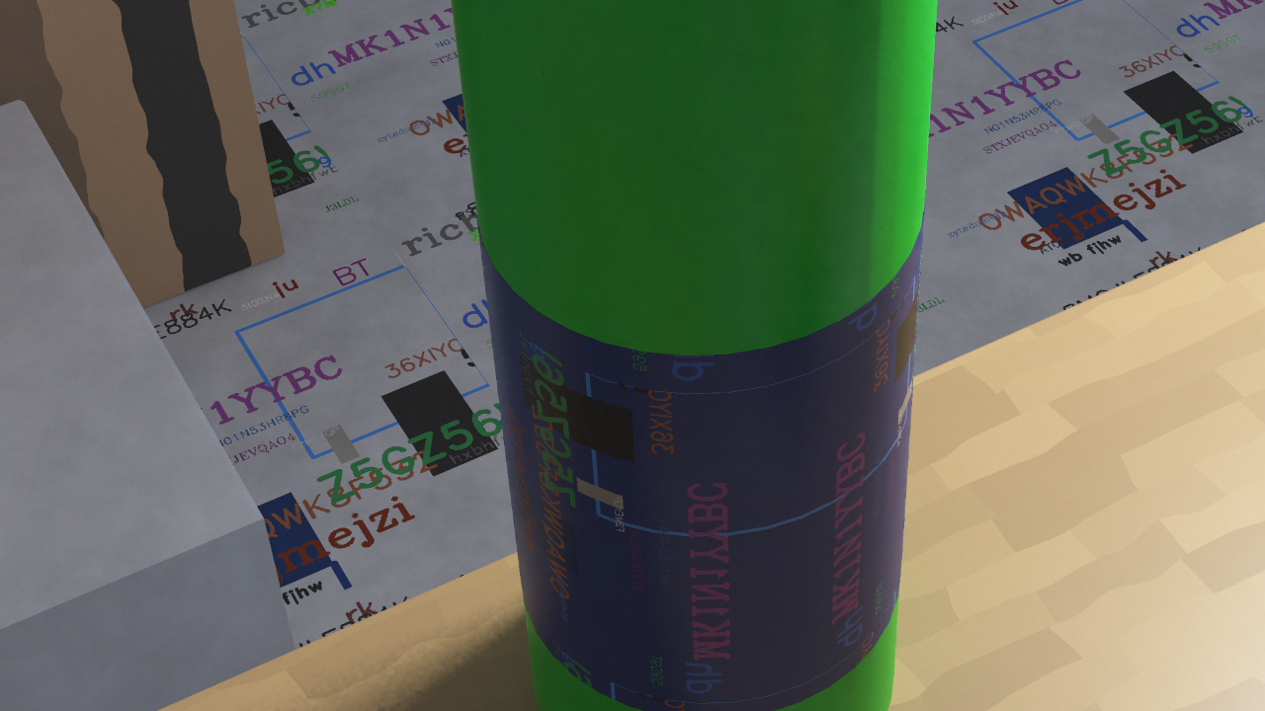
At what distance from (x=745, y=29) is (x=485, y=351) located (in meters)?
1.554

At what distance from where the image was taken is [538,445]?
476mm

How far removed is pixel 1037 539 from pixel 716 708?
124 millimetres

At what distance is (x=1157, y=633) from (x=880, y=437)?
13.8 cm

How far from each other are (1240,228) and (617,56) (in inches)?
66.43

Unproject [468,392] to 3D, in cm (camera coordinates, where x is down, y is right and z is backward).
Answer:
(3.0, -13.2, -189.6)

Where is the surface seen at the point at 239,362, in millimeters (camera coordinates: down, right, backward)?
(6, -322, -1930)

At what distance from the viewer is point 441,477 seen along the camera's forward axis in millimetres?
1834

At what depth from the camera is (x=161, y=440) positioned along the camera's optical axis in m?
1.532

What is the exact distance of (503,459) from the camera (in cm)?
184.5

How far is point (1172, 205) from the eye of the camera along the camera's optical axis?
201.4 cm

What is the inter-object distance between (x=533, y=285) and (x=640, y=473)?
0.046 metres

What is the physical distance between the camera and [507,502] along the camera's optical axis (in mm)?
1814

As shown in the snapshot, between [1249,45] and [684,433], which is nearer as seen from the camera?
[684,433]

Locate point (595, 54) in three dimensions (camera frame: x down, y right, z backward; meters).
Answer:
(-0.049, -0.006, -0.388)

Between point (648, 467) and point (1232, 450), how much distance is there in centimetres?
22.1

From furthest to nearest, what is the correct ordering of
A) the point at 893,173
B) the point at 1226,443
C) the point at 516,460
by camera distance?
the point at 1226,443
the point at 516,460
the point at 893,173

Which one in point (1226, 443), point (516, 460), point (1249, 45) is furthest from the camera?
point (1249, 45)

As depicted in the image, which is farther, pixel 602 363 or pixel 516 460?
pixel 516 460

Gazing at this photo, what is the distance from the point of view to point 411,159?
6.882 ft

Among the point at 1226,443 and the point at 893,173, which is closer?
the point at 893,173

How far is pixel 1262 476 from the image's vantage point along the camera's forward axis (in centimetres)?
61.1

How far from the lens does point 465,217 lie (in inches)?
80.36
